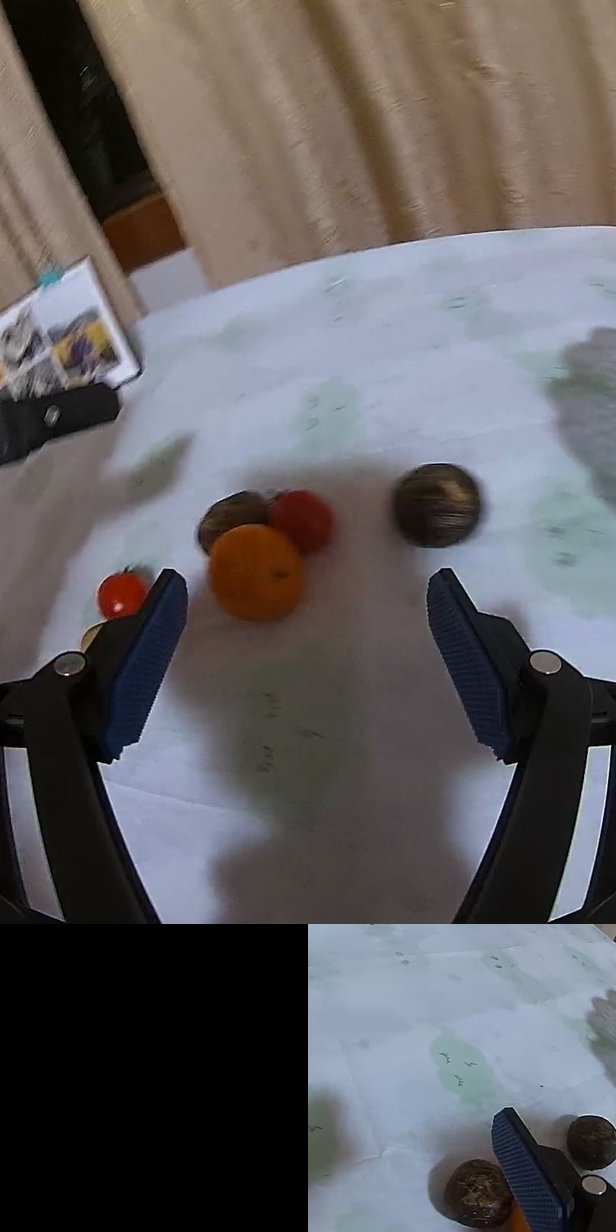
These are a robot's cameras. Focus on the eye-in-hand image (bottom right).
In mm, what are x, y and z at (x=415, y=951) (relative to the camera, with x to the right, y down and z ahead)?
(-45, -130, 345)

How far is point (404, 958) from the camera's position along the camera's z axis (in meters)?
0.333

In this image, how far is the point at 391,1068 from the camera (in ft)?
0.809

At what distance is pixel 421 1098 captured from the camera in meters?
0.239

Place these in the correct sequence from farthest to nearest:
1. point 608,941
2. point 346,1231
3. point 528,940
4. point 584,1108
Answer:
point 608,941
point 528,940
point 584,1108
point 346,1231

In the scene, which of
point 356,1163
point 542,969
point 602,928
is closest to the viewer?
point 356,1163

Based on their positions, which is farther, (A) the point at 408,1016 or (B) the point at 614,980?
(B) the point at 614,980

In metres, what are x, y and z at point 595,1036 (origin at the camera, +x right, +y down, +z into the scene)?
(0.136, -0.037, 0.337)

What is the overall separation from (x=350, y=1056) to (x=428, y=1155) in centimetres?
9.1

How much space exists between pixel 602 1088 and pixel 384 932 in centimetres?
27.3

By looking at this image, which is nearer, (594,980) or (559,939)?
(594,980)

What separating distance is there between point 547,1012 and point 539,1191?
0.272 meters

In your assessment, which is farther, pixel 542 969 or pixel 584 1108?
pixel 542 969

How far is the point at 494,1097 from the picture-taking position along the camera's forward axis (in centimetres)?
25.6

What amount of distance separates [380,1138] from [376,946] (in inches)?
8.37

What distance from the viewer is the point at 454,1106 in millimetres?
242

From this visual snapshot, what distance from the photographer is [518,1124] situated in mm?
113

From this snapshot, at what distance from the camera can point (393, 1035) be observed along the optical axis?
0.876 ft

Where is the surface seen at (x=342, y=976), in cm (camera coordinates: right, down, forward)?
(-10.6, -9.0, 29.3)

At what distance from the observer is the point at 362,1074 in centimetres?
23.7

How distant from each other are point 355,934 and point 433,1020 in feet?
0.469

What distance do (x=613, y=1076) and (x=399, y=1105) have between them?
0.198m

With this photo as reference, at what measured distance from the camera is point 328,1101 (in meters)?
0.216
